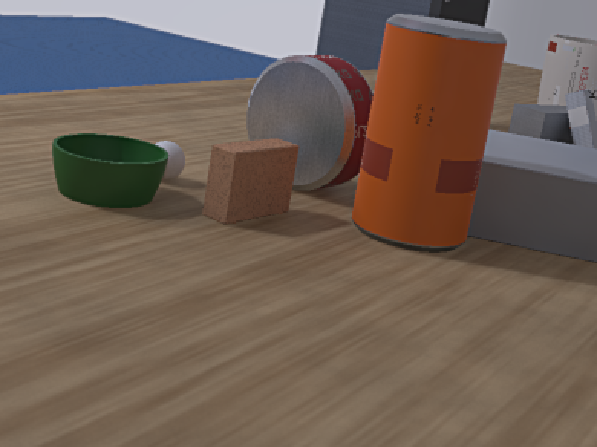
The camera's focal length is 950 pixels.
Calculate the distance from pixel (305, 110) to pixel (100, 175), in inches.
5.7
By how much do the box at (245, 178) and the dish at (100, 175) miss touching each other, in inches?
1.0
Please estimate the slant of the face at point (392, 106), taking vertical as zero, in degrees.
0
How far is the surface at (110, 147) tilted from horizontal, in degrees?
82
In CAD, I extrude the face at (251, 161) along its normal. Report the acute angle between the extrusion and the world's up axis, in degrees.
90
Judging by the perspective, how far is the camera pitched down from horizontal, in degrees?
17
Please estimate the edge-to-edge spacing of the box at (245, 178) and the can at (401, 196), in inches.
1.4
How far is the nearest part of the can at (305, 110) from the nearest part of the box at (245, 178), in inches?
1.5
